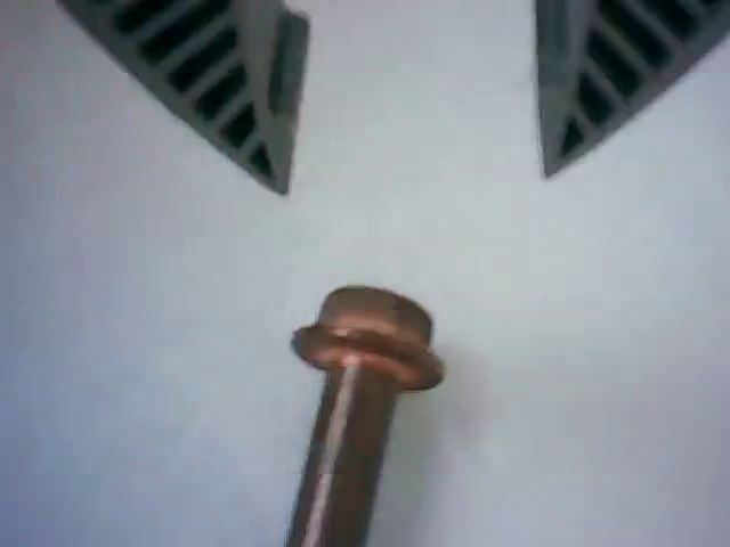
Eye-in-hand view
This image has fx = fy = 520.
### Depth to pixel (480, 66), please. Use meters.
Approximately 0.142 m.

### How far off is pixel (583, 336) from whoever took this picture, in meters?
Around 0.189 m.

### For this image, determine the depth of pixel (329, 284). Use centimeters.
The depth is 17.5 cm.

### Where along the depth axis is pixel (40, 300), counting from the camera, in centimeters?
I'd say 17.4 cm.

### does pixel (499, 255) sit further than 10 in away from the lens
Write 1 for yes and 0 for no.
0

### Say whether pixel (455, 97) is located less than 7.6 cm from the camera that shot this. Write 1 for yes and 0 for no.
0

